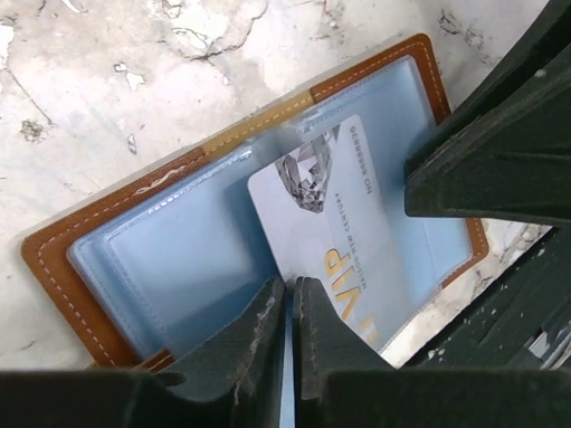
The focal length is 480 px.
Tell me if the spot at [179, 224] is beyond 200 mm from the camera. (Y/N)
N
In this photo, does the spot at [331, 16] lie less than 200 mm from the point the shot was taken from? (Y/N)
Y
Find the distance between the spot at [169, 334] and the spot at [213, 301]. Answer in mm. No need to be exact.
about 17 mm
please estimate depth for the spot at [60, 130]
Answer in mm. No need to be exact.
about 135 mm
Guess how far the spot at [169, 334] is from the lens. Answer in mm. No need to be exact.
about 148 mm
